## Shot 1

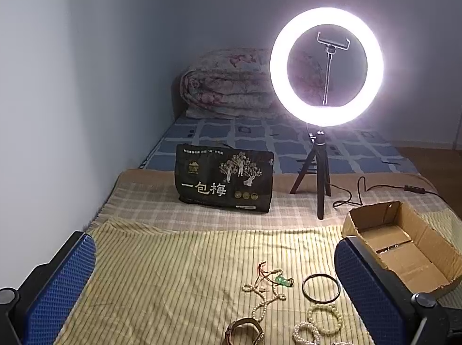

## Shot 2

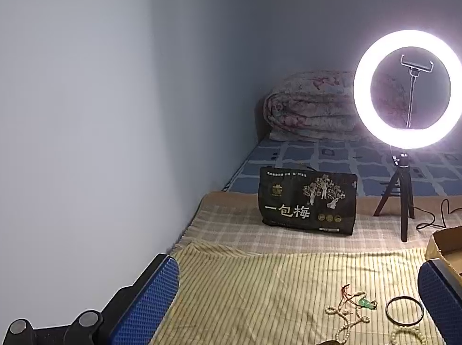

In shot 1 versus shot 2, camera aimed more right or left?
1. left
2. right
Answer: 2. right
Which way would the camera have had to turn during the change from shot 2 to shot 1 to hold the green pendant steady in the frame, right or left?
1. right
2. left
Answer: 2. left
